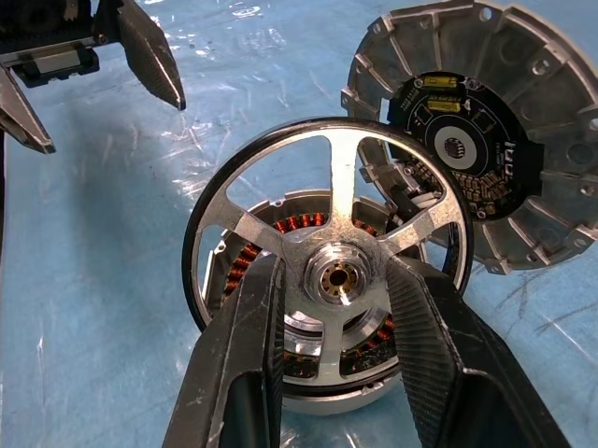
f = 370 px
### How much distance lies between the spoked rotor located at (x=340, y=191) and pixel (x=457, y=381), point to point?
My estimate is 52 mm.

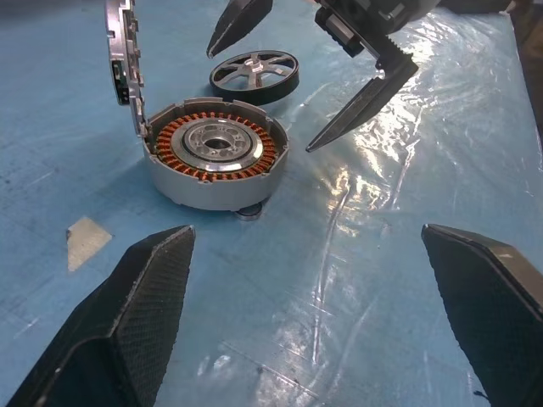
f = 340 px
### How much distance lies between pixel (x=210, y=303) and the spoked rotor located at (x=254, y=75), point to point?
My estimate is 207 mm.

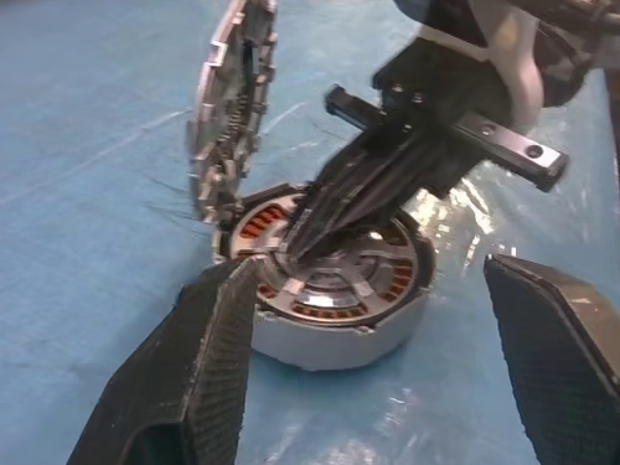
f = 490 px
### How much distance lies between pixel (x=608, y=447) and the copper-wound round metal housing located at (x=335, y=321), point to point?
My estimate is 122 mm.

